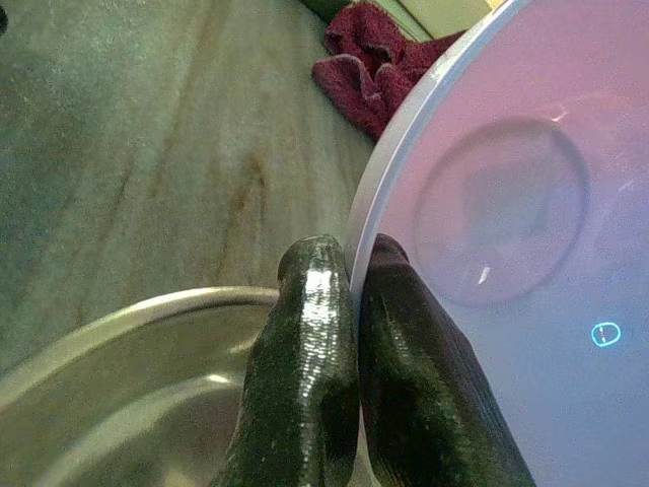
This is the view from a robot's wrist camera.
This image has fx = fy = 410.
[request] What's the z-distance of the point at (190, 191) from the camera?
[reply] 140 mm
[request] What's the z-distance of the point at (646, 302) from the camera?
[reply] 143 mm
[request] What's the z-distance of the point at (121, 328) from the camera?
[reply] 105 mm
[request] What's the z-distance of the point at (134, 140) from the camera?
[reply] 135 mm
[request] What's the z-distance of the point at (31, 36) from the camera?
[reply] 128 mm
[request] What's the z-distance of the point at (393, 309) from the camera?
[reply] 66 mm
